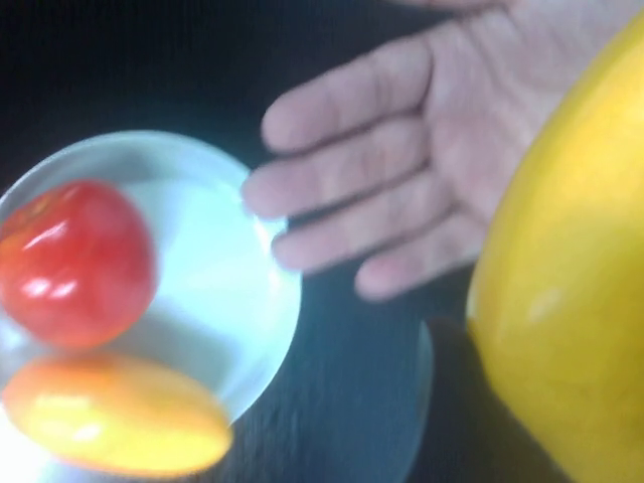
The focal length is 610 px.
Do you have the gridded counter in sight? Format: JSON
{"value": false}
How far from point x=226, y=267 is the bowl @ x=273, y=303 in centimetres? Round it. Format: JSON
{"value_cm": 4}
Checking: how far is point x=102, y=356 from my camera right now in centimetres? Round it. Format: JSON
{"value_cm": 32}
